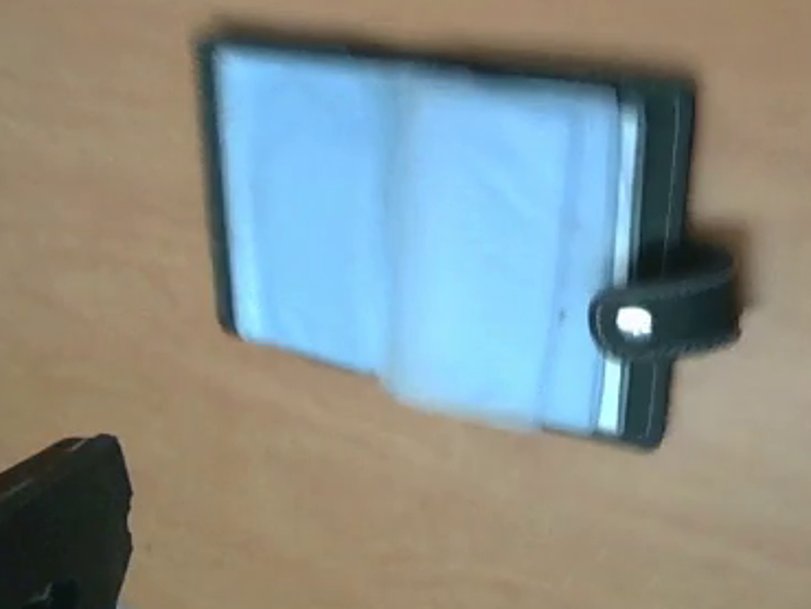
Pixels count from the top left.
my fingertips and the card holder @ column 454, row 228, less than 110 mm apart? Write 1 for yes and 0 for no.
0
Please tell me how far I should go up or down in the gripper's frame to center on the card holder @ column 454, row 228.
46 mm down
